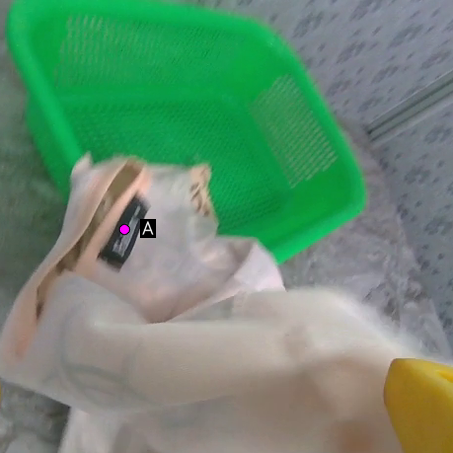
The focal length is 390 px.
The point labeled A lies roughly 15.1 centimetres from the fingertips.
